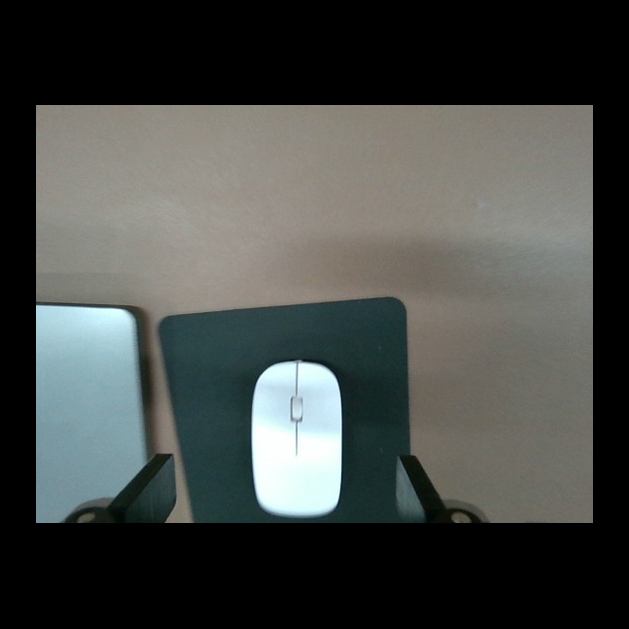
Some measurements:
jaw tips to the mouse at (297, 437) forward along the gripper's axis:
0.077m
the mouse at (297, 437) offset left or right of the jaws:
right 0.002m
